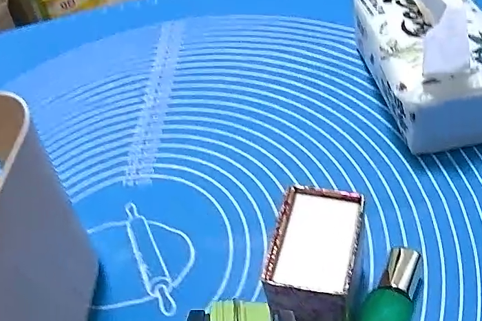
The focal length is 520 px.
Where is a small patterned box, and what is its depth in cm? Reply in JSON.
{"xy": [319, 254], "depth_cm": 21.6}
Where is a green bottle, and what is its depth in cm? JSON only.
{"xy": [384, 316], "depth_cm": 22.5}
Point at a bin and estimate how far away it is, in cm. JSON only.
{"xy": [26, 233], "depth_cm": 20.3}
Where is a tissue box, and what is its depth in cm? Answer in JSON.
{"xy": [453, 82], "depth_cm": 27.8}
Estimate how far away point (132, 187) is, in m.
0.341
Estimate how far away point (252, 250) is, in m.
0.291
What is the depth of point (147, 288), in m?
0.288
